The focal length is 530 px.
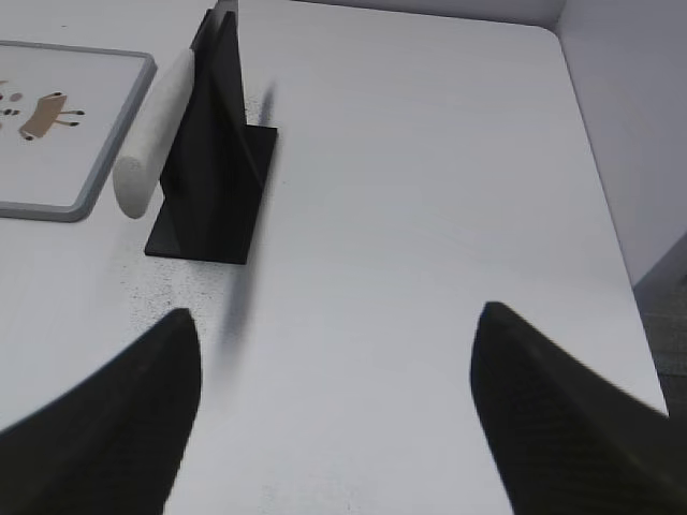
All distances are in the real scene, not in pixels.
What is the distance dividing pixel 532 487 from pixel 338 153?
42.0 centimetres

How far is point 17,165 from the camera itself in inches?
17.77

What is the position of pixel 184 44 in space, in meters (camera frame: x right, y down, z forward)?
(-0.176, -0.211, 0.577)

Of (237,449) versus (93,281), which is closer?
(237,449)

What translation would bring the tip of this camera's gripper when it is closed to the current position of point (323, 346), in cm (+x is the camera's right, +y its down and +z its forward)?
(-1.5, 5.2, 25.4)

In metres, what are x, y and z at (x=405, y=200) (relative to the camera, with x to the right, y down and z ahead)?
(0.052, -0.034, 0.464)

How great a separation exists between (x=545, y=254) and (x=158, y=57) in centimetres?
43.5

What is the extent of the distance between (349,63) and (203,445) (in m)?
0.41

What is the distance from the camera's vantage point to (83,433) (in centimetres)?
7.2

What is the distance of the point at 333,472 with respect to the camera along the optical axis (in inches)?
12.80

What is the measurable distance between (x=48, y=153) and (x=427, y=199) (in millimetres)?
333

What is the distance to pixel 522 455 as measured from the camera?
0.10 meters

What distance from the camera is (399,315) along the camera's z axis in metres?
0.39

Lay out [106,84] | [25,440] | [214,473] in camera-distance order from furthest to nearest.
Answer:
1. [106,84]
2. [214,473]
3. [25,440]

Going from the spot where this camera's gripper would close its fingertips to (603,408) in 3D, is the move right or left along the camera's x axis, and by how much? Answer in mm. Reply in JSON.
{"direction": "right", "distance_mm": 39}

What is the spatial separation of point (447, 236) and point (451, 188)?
5.6 centimetres

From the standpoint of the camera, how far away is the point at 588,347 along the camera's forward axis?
1.277ft

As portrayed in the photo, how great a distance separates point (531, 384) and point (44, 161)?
476 millimetres

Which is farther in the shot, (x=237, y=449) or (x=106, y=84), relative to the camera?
(x=106, y=84)

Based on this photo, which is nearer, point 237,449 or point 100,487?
point 100,487

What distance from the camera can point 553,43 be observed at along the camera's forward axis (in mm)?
625

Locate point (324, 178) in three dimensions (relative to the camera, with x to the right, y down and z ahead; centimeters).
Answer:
(-1.9, -5.3, 47.3)

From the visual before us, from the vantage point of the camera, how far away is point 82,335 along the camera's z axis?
369 millimetres

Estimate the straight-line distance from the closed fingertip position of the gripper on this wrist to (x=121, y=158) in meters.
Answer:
0.19

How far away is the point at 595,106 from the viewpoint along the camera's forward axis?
52.2 cm

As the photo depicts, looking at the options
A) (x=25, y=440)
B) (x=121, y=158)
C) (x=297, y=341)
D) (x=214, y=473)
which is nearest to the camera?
(x=25, y=440)

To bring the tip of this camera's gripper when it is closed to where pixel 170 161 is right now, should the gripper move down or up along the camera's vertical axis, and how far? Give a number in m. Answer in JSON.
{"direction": "up", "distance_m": 0.073}
